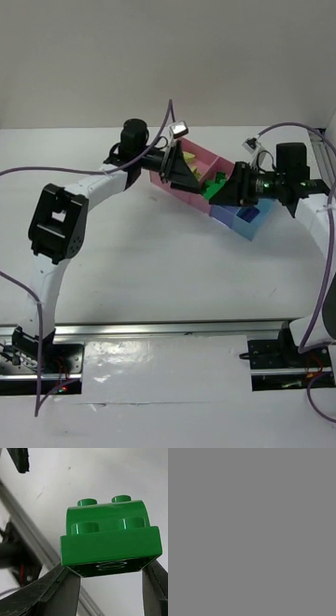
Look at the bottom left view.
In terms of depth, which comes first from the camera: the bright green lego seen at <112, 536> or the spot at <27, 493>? The bright green lego seen at <112, 536> is closer.
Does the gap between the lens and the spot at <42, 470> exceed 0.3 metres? yes
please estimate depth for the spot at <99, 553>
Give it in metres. I'd estimate 0.088 metres.
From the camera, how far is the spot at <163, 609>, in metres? Somewhere near 0.076 metres.
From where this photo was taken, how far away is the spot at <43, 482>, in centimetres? The spot at <43, 482> sits about 63.0 centimetres away.
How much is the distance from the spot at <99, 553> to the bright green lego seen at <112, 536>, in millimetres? The distance is about 7 millimetres.
